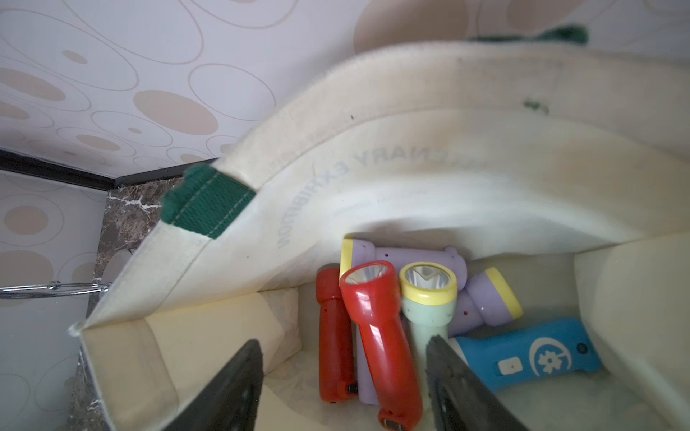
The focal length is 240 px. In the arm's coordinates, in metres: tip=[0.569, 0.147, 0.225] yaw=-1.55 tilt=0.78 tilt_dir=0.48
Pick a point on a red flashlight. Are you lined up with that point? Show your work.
Red flashlight: at (376, 324)
Spot straight below the gripper: (395, 314)
Gap right in the image ≈ -0.013 m
Gap up in the image ≈ -0.007 m
Image right, in the arm's axes = (cos(yaw), sin(yaw)) = (cos(-1.55), sin(-1.55)) = (0.021, -1.000)
Image up, in the arm's axes = (-sin(yaw), cos(yaw)) = (1.000, 0.021)
Move = gap right × image right + gap up × image up = -0.013 × (0.021, -1.000) + (-0.007) × (1.000, 0.021) = (-0.007, 0.013) m
New position = tip + move = (0.569, 0.147) + (-0.007, 0.013) = (0.562, 0.160) m
Length of the move = √((-0.007)² + 0.013²) = 0.015 m
Lined up (within 0.02 m)? 0.015 < 0.02, so yes
